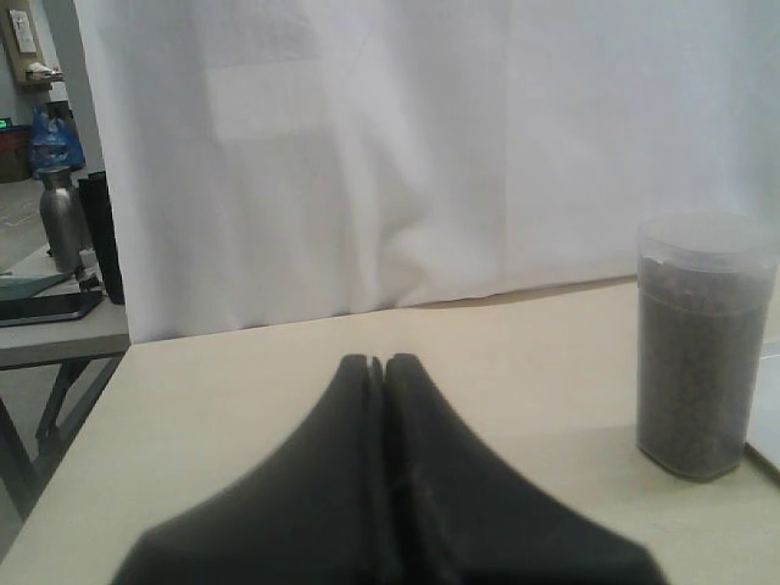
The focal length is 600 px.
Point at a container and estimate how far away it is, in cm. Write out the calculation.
Pixel: (701, 347)
Edge pixels: (705, 480), (707, 212)
Span in pixels = √((707 − 705)² + (480 − 212)²) = 268 px
Actual span ≈ 19.1 cm
Distance = focal length × actual span / span in pixels = 600 × 19.1 / 268 = 42.8 cm
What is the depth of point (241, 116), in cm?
64.0
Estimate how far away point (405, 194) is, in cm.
67.5
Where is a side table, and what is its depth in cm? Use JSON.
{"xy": [56, 324], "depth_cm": 87.6}
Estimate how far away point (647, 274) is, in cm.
40.8
